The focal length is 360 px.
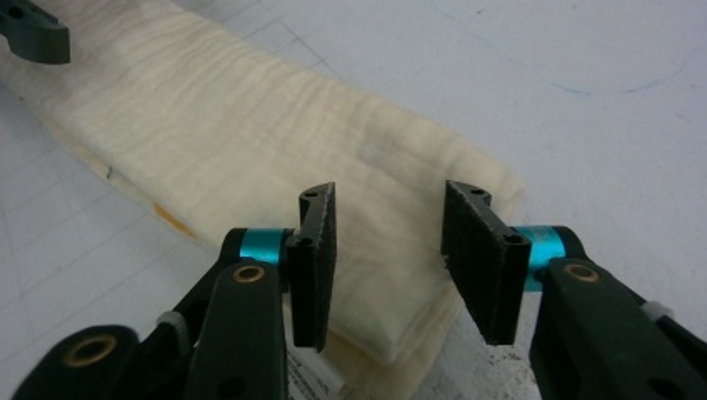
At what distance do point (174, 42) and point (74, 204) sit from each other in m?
0.083

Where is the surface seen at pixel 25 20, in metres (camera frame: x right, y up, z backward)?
(-0.102, 0.056, -0.113)

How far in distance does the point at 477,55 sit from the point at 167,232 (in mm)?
141

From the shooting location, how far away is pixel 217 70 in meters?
0.156

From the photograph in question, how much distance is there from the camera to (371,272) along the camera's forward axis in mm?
96

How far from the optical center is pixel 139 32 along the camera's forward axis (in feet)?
0.546

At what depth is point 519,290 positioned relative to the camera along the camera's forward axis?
6.9cm

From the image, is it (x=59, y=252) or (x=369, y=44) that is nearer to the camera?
(x=59, y=252)

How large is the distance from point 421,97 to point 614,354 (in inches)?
4.49

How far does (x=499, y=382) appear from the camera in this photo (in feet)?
0.320

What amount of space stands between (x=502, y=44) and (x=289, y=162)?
0.105 meters

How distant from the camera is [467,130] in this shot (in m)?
0.135

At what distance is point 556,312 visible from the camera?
2.43 inches

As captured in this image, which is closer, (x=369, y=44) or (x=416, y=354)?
(x=416, y=354)

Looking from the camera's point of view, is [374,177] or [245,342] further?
[374,177]

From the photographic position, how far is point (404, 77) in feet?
0.493

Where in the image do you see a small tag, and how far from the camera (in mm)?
(309, 377), 88 mm

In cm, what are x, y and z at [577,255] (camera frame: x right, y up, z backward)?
(4.5, -1.1, -7.2)
